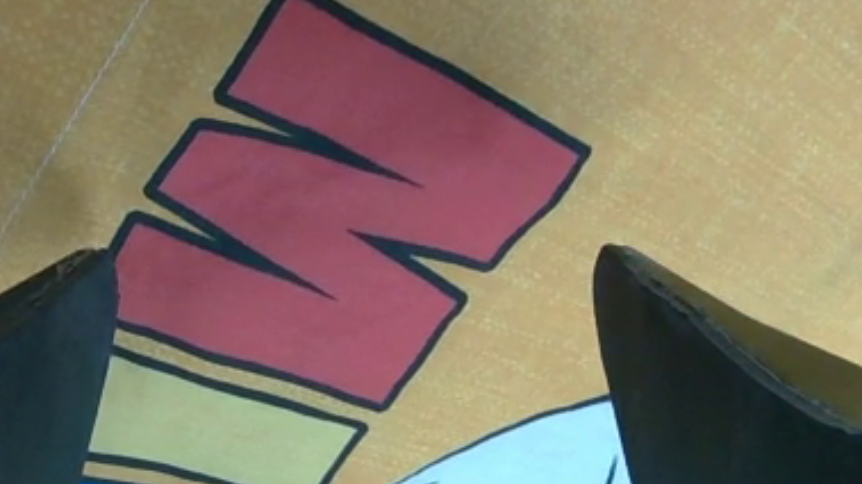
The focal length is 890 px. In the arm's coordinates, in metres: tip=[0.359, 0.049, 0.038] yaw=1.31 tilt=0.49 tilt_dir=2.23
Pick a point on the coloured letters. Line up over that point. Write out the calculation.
Coloured letters: pixel (358, 189)
Spot straight below the gripper: (319, 210)
Offset right in the picture: about 0.007 m
Offset up in the picture: about 0.004 m
Picture right, in the arm's axes = (cos(yaw), sin(yaw)) = (cos(1.31), sin(1.31)) = (0.258, 0.966)
Picture up, in the arm's axes = (-sin(yaw), cos(yaw)) = (-0.966, 0.258)
Move = offset right * picture right + offset up * picture up = 0.007 * (0.258, 0.966) + 0.004 * (-0.966, 0.258) = (-0.002, 0.008) m
Target = tip + move = (0.359, 0.049) + (-0.002, 0.008) = (0.357, 0.057) m
Distance to move = sqrt((-0.002)^2 + 0.008^2) = 0.008 m
Lined up before the move (within 0.02 m)? 0.008 < 0.02, so yes
